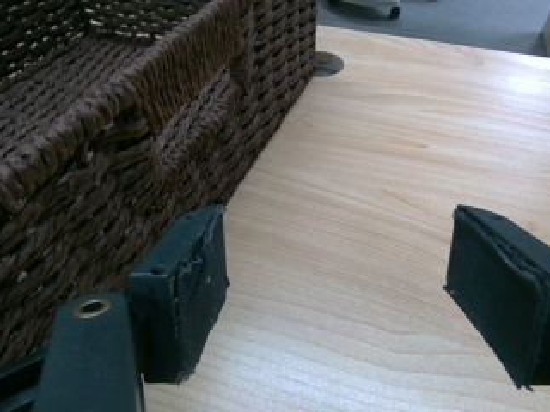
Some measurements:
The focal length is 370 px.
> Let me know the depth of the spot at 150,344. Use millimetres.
About 71 millimetres.
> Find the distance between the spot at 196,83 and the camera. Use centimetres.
About 17 centimetres.
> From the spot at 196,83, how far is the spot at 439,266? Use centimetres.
About 16 centimetres.
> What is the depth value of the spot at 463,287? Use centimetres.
About 9 centimetres.
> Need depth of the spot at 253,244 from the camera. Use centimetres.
About 23 centimetres.
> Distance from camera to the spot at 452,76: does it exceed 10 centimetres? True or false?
True.
